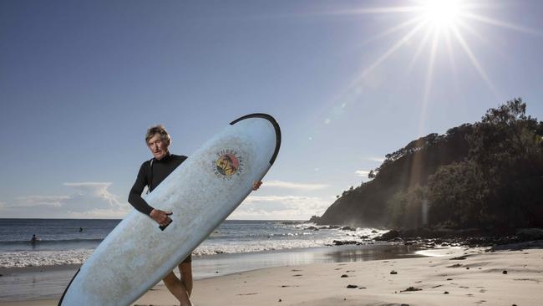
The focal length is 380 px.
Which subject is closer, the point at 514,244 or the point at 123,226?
the point at 123,226

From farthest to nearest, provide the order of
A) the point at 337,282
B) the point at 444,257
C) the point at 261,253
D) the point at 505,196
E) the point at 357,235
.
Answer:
the point at 357,235 → the point at 505,196 → the point at 261,253 → the point at 444,257 → the point at 337,282

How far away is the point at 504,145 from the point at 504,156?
1024 mm

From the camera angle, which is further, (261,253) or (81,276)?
(261,253)

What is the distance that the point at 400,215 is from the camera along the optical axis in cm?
5341

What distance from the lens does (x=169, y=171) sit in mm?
3959

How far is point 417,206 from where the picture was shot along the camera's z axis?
1941 inches

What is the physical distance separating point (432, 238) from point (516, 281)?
25.5 m

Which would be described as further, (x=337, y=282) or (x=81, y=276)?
(x=337, y=282)

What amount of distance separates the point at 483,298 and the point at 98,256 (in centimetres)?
386

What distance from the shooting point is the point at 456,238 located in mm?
25672

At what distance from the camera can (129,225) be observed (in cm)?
387

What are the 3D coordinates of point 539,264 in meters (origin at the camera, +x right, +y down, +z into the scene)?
(4.36, 1.82, 6.27)

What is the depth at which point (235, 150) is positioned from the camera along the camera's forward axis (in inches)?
166

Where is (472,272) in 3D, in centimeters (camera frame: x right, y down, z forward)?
(329, 196, 630)

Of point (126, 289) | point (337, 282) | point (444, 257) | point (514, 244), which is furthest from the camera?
point (514, 244)

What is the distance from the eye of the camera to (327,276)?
28.4 ft

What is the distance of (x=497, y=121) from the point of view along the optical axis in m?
29.0

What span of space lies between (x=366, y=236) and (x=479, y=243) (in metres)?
20.1

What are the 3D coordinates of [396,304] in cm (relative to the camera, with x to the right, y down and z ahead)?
(118, 143, 362)

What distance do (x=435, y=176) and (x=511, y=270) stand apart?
131 ft

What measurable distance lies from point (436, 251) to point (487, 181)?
1458cm

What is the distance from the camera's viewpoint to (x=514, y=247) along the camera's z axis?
43.7 feet
